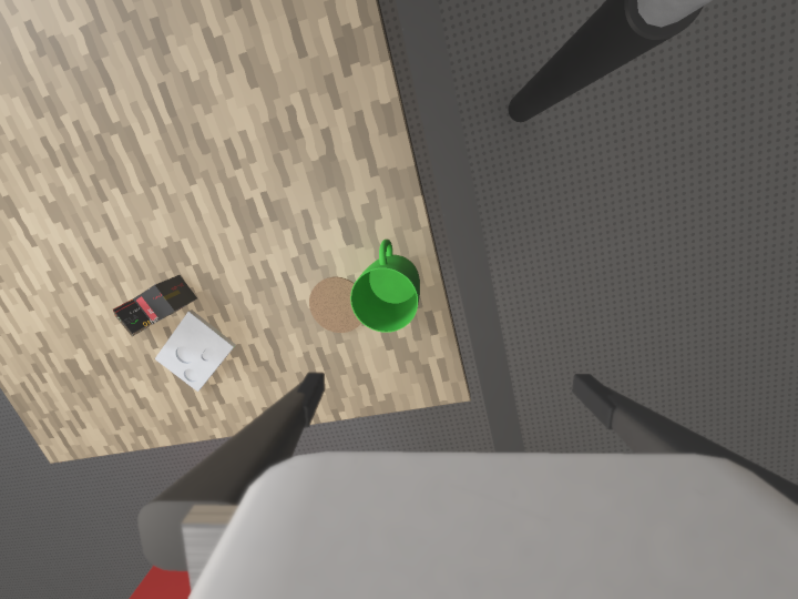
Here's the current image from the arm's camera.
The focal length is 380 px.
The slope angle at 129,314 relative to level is 50 degrees.
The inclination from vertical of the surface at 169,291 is 1 degree.
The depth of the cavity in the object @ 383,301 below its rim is 10.1 cm.
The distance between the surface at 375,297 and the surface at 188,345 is 36.4 cm.
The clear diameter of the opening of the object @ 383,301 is 9.0 cm.
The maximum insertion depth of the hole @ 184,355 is 0.6 cm.
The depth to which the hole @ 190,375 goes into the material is 0.5 cm.
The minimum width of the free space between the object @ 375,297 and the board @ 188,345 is 27.6 cm.
